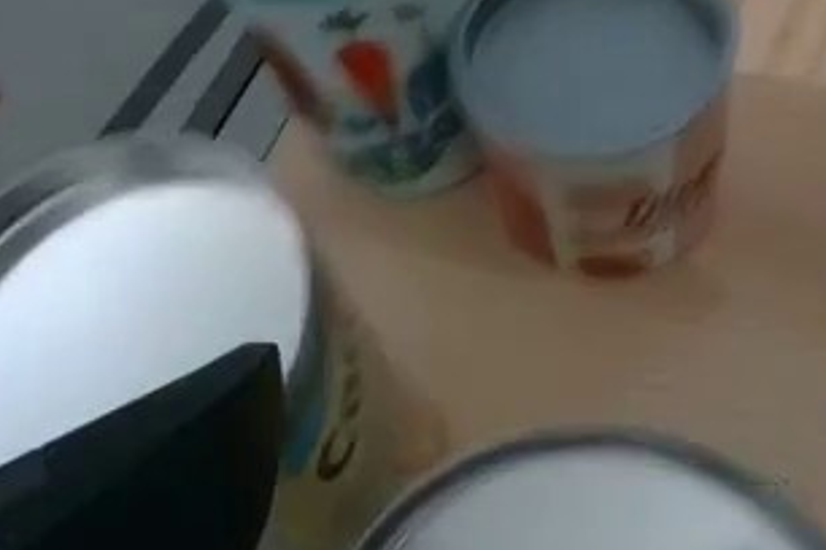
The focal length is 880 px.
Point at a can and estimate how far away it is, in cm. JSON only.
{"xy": [597, 36], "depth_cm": 20.6}
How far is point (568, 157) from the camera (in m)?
0.183
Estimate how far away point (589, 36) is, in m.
0.206
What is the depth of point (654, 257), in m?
0.224
